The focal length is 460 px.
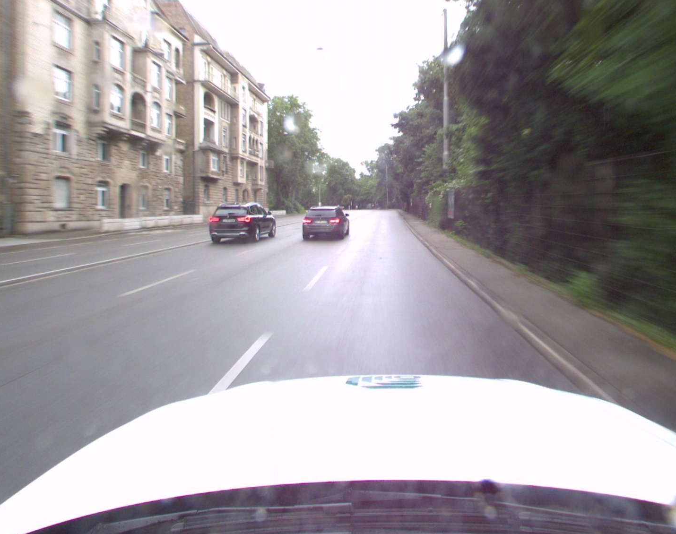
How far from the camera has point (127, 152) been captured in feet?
117

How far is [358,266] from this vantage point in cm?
1128

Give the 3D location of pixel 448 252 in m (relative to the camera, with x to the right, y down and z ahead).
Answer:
(3.12, -0.44, 12.58)

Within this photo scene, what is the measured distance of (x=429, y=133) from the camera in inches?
1406

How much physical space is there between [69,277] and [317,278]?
5.41 metres

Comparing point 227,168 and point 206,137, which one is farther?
point 227,168

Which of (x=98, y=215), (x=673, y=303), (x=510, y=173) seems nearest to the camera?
(x=673, y=303)

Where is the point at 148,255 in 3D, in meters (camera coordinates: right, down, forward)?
(-5.54, -0.41, 14.29)

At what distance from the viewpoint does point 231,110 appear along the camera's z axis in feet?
188

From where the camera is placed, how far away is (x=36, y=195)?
2736 centimetres

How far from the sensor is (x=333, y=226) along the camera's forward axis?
1877 centimetres

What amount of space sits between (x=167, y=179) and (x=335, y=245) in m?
30.2

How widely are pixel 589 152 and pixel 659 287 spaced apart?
254cm

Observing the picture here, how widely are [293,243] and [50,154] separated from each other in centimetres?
1871

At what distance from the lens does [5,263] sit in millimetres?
14246

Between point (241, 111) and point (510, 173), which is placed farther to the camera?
point (241, 111)

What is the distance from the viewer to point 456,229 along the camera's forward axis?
18.0 meters

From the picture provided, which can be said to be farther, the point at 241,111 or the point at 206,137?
the point at 241,111

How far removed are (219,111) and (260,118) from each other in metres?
13.3

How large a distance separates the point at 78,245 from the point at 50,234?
10395 millimetres

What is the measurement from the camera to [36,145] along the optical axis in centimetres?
2701

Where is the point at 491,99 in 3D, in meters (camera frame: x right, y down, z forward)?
(2.91, -3.11, 8.07)

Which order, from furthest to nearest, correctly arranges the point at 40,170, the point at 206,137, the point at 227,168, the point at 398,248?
the point at 227,168
the point at 206,137
the point at 40,170
the point at 398,248
